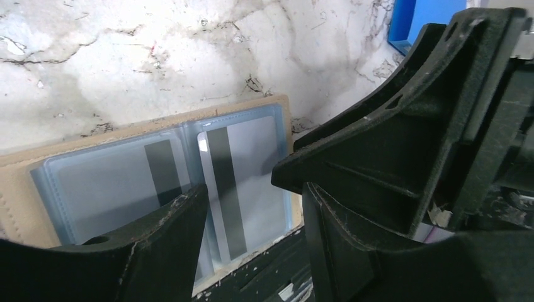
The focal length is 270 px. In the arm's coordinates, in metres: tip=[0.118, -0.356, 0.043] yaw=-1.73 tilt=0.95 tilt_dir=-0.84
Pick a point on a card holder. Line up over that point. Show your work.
Card holder: pixel (280, 116)
Going straight down, the gripper lands at: (232, 180)
Gap right in the image: about 0.039 m
Gap up in the image: about 0.037 m
Image right, in the arm's axes = (cos(yaw), sin(yaw)) = (cos(-1.73), sin(-1.73)) = (-0.159, -0.987)
Image up, in the arm's axes = (-sin(yaw), cos(yaw)) = (0.987, -0.159)
Move = gap right * image right + gap up * image up = 0.039 * (-0.159, -0.987) + 0.037 * (0.987, -0.159) = (0.030, -0.044) m
Goal = tip + move = (0.118, -0.356) + (0.030, -0.044) = (0.148, -0.400) m
Distance to move = sqrt(0.030^2 + (-0.044)^2) = 0.053 m
Already lined up (within 0.02 m)? 0.053 >= 0.02, so no
